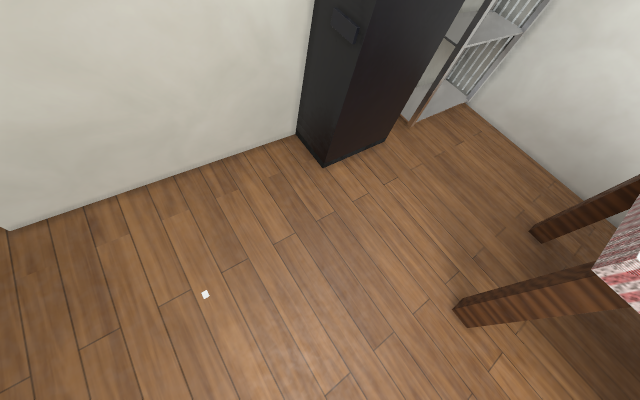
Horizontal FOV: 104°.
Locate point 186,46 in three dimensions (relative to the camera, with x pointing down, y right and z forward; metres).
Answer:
(-0.545, -0.474, 0.887)

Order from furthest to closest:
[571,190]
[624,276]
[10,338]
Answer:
[571,190] > [10,338] > [624,276]

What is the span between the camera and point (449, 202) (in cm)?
159.3

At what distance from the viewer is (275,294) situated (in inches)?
43.75

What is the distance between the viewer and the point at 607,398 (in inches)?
45.33

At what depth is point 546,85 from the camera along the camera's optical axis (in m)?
1.762

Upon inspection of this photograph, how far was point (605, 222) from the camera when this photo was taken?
5.829 ft

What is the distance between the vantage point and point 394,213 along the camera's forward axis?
1466mm

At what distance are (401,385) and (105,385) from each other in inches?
42.84

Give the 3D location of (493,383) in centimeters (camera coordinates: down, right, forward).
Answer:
(80.2, 75.8, 109.2)

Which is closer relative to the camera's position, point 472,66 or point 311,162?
point 311,162

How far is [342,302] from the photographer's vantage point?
114.8 centimetres

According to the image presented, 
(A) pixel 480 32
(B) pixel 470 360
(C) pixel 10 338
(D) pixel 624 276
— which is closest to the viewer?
(D) pixel 624 276

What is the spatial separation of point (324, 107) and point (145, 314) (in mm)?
1194

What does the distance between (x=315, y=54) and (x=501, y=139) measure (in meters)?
1.777

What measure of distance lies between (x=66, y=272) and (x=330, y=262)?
1096 millimetres

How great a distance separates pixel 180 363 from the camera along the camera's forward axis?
925mm

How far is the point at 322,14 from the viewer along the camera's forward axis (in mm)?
1020

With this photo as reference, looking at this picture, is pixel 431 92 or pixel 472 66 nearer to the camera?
pixel 431 92

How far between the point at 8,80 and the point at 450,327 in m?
1.825

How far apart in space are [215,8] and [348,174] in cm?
101.0

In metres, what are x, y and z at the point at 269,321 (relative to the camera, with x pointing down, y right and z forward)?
(0.511, -0.212, 1.052)

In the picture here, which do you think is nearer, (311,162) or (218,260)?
(218,260)
